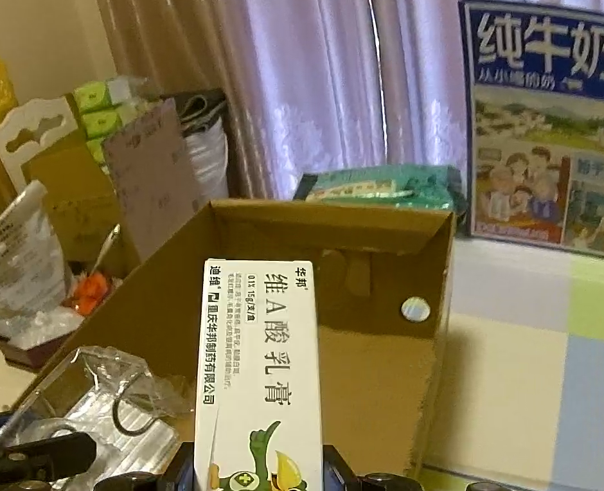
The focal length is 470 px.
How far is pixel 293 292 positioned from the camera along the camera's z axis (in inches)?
5.94

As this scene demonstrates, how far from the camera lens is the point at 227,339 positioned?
139 mm

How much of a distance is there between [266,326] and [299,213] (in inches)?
10.11

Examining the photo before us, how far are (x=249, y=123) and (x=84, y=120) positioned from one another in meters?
0.555

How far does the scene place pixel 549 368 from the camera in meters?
0.371

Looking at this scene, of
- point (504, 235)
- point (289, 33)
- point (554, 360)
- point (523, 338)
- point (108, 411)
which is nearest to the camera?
point (108, 411)

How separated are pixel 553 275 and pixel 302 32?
1.244 meters

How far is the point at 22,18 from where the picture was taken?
1438 millimetres

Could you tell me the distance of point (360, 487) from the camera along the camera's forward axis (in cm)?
9.4

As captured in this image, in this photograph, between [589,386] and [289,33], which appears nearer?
[589,386]

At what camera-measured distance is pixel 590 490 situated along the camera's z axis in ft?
0.871

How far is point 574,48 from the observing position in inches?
15.73

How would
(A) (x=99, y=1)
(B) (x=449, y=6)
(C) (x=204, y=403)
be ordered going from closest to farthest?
(C) (x=204, y=403), (B) (x=449, y=6), (A) (x=99, y=1)

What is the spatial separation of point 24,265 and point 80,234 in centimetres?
17.8

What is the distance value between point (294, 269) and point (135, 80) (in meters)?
1.362

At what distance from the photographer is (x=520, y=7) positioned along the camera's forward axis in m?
0.403

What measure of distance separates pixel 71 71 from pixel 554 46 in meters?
1.800

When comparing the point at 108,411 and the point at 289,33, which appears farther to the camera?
the point at 289,33

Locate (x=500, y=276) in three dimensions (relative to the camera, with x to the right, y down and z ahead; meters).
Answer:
(0.215, 0.026, 0.490)

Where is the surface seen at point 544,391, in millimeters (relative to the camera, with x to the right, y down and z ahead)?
(205, 111, 352)

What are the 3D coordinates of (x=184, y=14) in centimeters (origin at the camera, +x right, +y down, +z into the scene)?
(-39.3, -84.9, 155.8)

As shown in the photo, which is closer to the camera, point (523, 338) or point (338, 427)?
point (338, 427)

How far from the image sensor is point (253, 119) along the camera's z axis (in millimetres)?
1611
